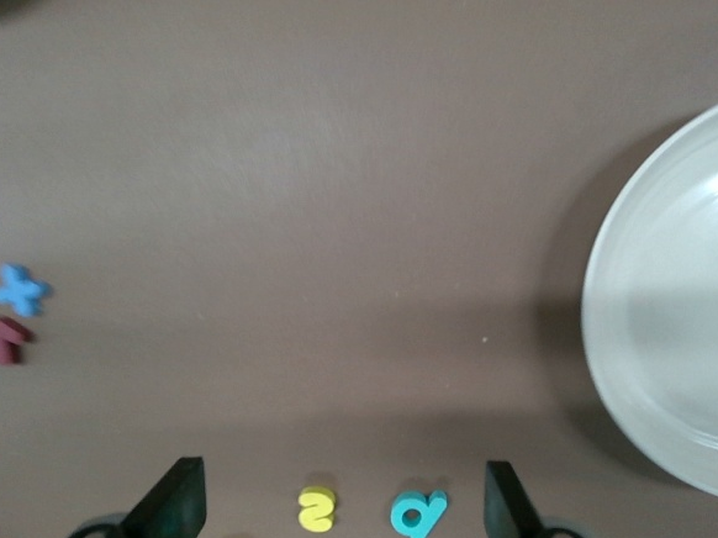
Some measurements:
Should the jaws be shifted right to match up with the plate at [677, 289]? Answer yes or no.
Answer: Yes
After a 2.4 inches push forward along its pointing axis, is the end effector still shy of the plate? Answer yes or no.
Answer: Yes
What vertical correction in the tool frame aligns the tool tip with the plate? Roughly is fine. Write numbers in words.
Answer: Up: two inches
